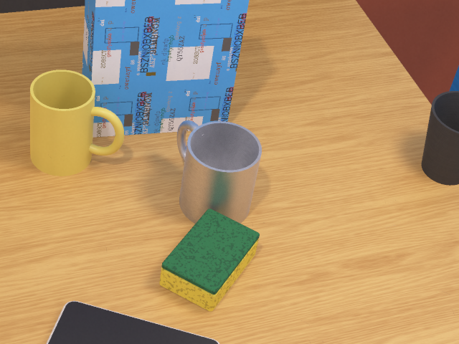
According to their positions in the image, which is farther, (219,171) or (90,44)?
(90,44)

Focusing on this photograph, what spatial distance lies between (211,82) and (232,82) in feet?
0.08

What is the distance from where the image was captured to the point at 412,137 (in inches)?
48.36

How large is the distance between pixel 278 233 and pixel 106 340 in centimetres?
23.7

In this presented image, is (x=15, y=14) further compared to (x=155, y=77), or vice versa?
(x=15, y=14)

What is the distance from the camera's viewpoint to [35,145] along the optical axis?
3.558 ft

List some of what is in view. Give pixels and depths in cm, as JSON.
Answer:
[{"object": "sponge", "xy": [209, 259], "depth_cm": 99.7}]

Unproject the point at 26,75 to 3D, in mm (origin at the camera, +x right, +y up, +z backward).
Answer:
(-245, 117, -1215)

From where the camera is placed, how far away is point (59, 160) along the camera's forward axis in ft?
3.56

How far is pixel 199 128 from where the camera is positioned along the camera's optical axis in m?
1.06

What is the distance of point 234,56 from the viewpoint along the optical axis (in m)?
1.12

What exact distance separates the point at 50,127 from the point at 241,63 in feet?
1.07

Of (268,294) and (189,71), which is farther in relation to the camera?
(189,71)

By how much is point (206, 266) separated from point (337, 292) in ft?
0.47

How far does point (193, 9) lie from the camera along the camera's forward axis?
1059 millimetres

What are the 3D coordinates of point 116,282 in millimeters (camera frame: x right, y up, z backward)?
(-113, -111, -1004)

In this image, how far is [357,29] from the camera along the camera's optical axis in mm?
1381

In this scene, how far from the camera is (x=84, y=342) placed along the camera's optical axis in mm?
937
